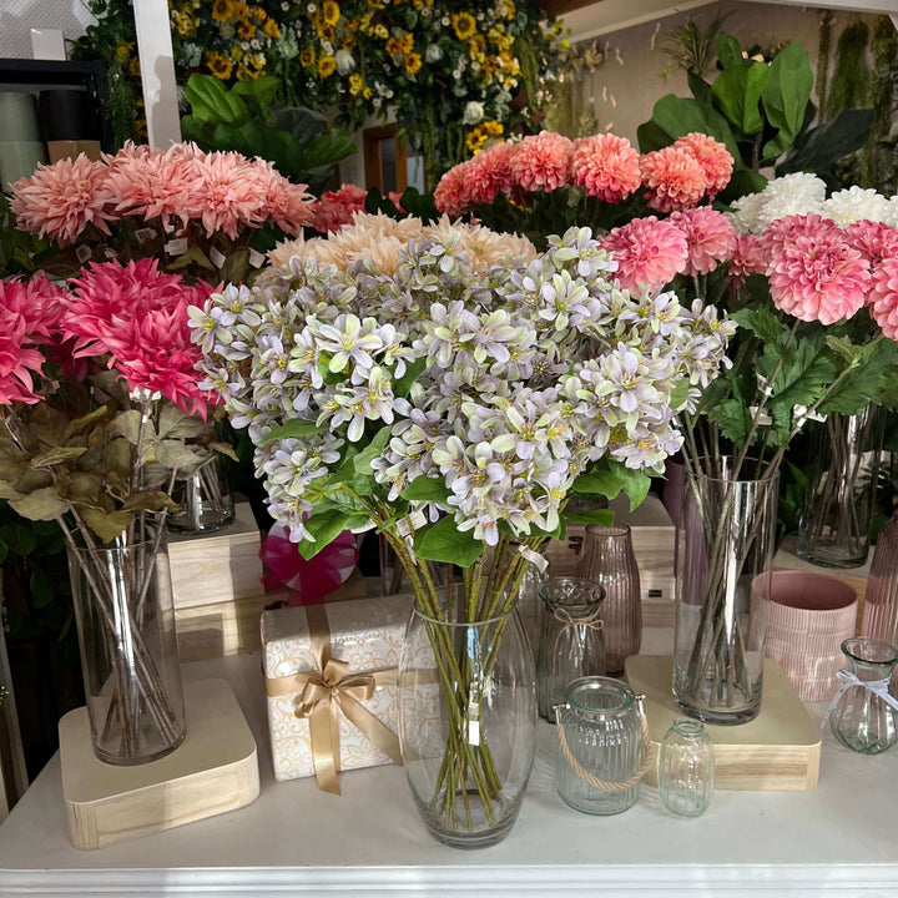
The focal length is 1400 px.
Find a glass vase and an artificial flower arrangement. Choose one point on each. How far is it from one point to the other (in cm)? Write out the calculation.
Glass vase: at (724, 595), depth ≈ 164.7 cm
Artificial flower arrangement: at (455, 415), depth ≈ 130.8 cm
Difference across the image ≈ 37.7 cm
Depth difference = 164.7 - 130.8 = 33.9 cm
Straight-line distance = √(difference across the image² + depth difference²) = √(37.7² + 33.9²) = 50.7 cm
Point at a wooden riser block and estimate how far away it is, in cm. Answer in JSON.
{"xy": [164, 780], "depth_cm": 156.0}
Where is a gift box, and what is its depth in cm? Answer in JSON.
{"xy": [332, 686], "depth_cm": 163.0}
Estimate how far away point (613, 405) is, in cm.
128.8
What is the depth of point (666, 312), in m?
1.35
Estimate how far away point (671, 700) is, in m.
1.71
